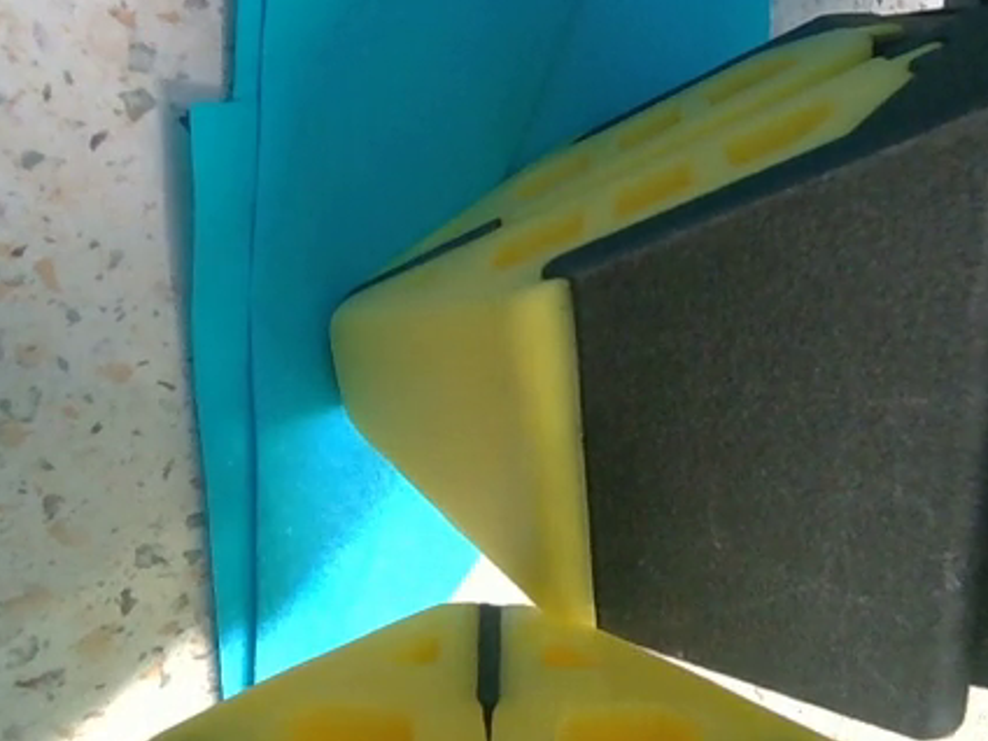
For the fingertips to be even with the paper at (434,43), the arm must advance 4.4 cm.
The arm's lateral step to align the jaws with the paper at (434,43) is 0.7 cm left.
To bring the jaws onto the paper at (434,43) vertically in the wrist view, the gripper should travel 5.3 cm up.
